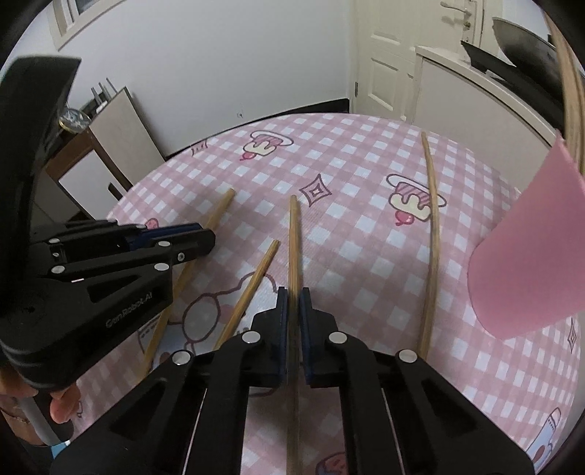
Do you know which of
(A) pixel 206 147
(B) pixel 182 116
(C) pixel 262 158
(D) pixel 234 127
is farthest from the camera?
(D) pixel 234 127

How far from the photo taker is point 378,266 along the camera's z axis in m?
0.134

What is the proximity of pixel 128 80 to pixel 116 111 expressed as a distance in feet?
1.170

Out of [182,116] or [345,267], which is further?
[182,116]

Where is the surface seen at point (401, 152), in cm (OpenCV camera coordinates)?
(10.5, -8.2, 18.7)

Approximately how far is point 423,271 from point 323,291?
0.067 m

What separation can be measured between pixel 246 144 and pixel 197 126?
4.345ft

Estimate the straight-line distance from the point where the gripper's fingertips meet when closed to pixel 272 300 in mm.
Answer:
13

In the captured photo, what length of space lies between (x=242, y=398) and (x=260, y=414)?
2.54 inches

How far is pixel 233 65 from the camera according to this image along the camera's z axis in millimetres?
998

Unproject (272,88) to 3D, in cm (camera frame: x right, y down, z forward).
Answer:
(-12.1, -95.2, 120.6)

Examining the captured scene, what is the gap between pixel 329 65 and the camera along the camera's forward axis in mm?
1156

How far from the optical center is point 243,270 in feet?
0.478

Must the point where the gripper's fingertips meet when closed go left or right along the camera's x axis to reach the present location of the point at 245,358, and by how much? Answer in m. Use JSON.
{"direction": "left", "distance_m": 0.017}

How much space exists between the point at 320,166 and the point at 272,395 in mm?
175

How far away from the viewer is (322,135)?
0.696 feet

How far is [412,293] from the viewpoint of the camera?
12.2 cm

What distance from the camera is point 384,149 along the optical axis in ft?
0.627

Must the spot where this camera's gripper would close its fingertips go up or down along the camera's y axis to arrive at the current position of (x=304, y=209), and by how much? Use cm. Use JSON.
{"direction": "up", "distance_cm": 5.7}

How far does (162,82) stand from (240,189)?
1.317 m

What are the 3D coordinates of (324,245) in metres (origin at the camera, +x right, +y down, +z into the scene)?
(0.022, 0.005, 0.147)

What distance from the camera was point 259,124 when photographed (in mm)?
241

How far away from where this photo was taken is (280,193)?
177 mm

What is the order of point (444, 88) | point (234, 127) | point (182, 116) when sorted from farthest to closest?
point (234, 127), point (182, 116), point (444, 88)

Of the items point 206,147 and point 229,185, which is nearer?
point 229,185

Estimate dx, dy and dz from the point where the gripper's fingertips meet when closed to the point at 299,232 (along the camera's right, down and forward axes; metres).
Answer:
(0.004, -0.041, 0.026)

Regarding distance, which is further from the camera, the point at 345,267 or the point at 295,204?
the point at 295,204
